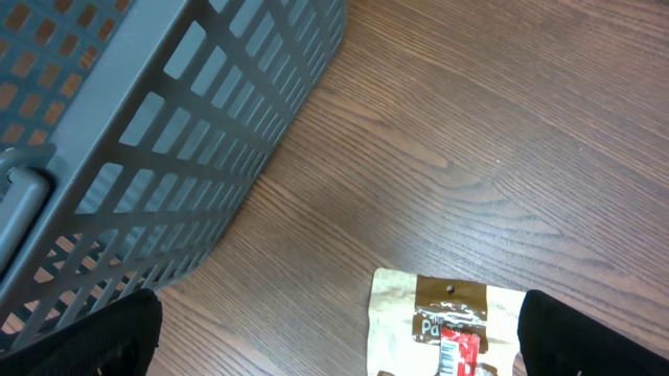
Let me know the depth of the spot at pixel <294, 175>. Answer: 0.384 m
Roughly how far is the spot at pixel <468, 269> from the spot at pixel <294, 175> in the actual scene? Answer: 0.213 m
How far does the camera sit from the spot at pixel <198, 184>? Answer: 0.236 m
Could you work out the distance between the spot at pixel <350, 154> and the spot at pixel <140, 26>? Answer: 0.267 m
